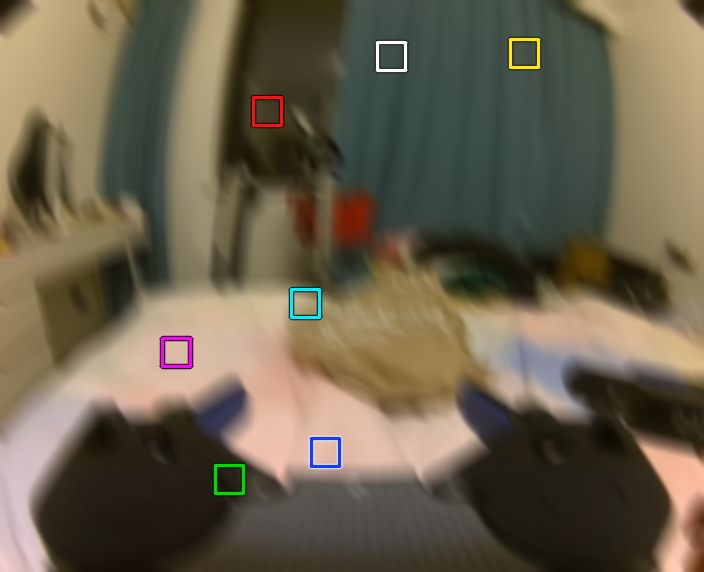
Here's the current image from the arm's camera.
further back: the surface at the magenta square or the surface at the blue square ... the surface at the magenta square
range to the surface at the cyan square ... 66.2 cm
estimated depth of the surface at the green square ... 6.0 cm
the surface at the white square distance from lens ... 142.6 cm
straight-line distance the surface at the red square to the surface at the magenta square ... 183.1 cm
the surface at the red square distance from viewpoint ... 171.4 cm
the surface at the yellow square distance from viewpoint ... 132.4 cm
